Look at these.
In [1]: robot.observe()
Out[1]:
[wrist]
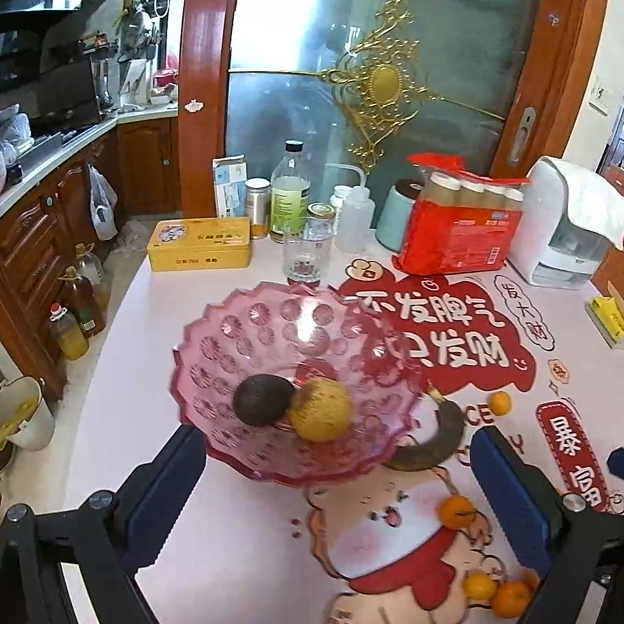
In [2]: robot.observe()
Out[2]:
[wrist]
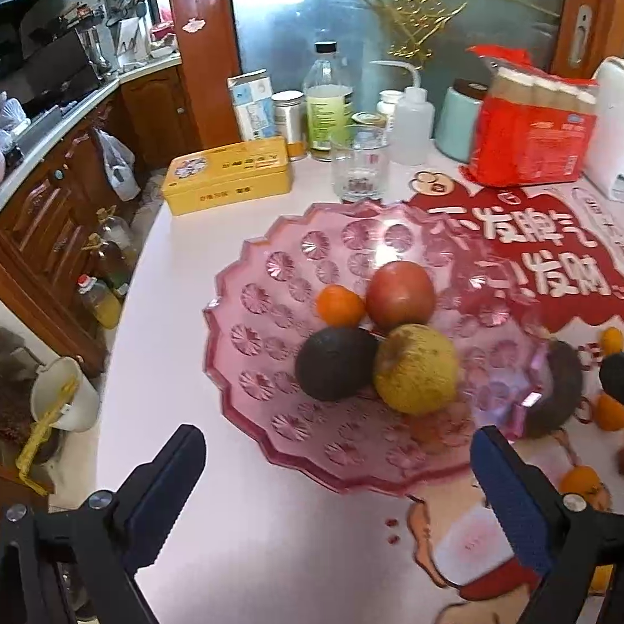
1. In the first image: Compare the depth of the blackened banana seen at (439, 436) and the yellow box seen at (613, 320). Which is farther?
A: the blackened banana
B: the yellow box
B
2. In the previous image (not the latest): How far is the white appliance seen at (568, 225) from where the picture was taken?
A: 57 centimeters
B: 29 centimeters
A
